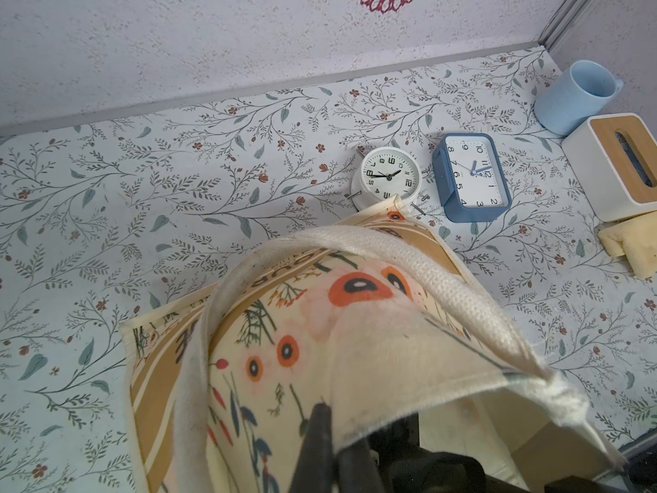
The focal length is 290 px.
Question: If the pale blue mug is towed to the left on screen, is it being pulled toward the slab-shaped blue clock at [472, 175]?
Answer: yes

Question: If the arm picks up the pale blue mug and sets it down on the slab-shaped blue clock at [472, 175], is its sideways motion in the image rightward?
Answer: no

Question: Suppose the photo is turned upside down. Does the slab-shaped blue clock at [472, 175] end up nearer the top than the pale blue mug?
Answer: yes

